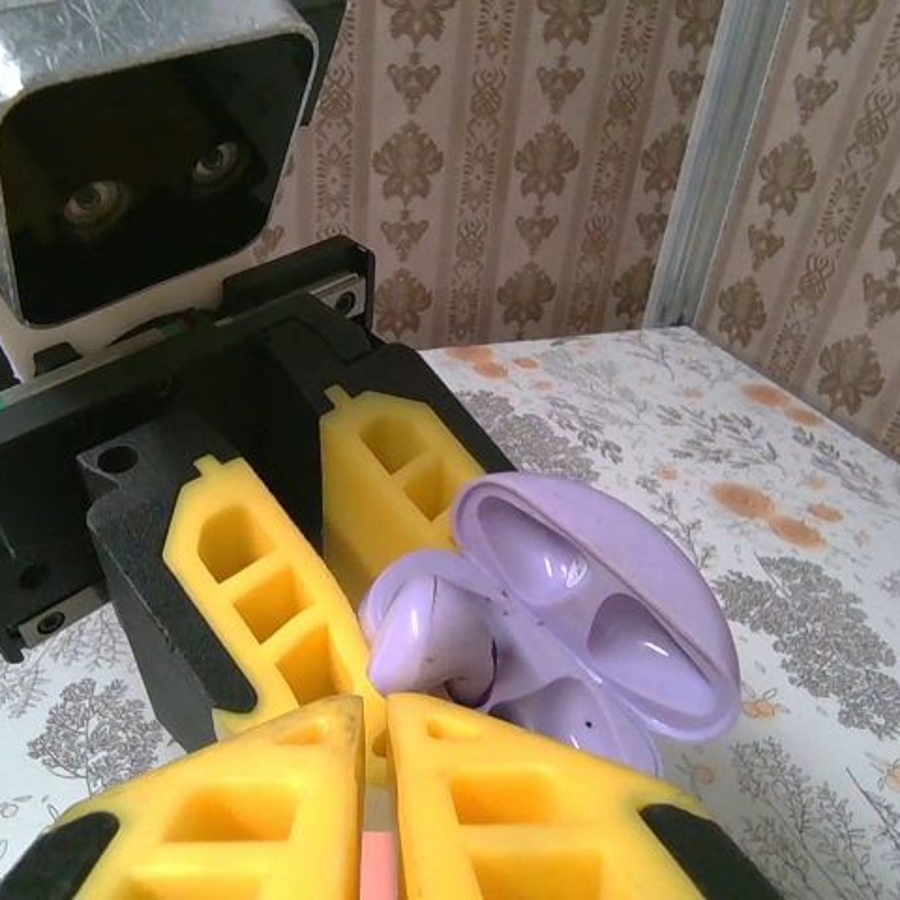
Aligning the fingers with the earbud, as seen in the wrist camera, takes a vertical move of one centimetre up.
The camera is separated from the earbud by nine centimetres.
